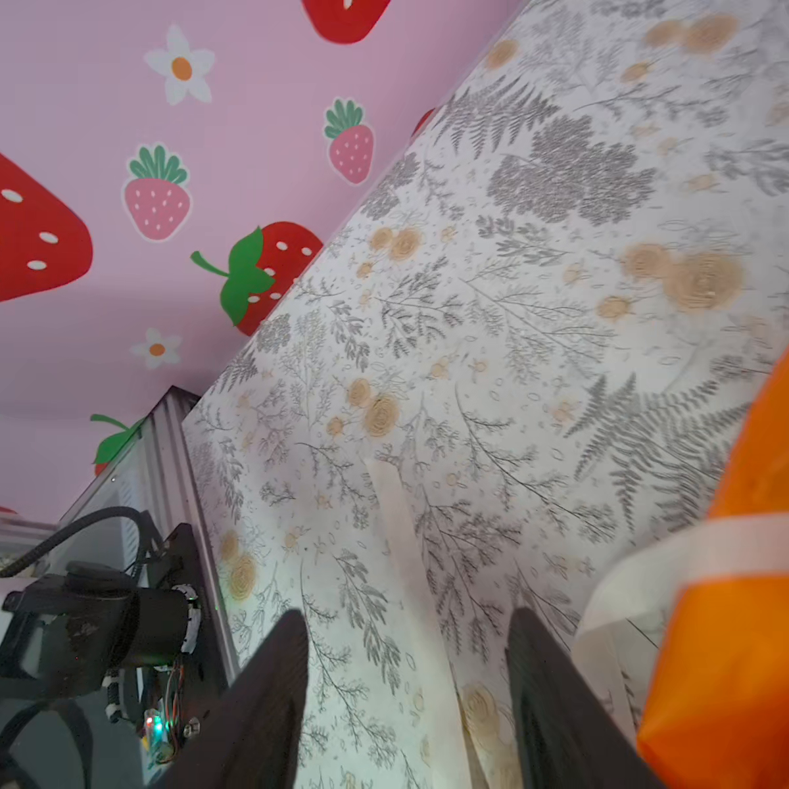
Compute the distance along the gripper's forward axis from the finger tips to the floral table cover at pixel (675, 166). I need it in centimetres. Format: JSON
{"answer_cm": 30.9}

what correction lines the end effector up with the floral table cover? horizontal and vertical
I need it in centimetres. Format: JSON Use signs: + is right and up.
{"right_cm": 21.0, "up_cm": 7.4}

